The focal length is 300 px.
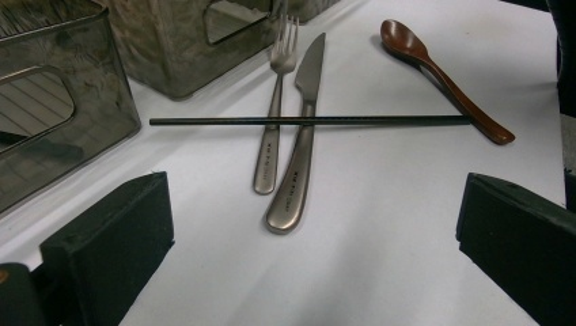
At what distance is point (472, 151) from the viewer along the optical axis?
21.7 cm

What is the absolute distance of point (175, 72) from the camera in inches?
8.17

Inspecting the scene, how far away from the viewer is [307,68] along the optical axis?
0.860ft

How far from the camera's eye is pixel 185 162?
0.606 feet

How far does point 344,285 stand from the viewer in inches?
5.64

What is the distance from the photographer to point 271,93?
0.240m

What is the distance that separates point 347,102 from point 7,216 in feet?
0.742

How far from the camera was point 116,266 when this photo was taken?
6.0 centimetres

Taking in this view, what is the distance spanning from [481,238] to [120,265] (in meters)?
0.088

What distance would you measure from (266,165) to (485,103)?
20.9 centimetres

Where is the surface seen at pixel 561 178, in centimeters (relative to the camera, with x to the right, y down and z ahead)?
(19.3, 1.1, 20.7)

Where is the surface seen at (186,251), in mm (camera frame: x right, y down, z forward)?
(-51, 44, 147)

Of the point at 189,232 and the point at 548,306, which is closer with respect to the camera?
the point at 548,306

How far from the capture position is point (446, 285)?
14.8 cm

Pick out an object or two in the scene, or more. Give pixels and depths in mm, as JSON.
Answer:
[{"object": "knife", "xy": [299, 146], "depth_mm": 198}, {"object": "fork", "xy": [272, 129], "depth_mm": 208}, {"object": "wooden spoon", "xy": [442, 78], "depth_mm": 263}]

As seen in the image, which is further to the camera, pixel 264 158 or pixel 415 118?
pixel 415 118

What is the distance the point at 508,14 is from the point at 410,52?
24.9 centimetres

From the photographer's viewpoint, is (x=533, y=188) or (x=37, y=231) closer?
(x=37, y=231)
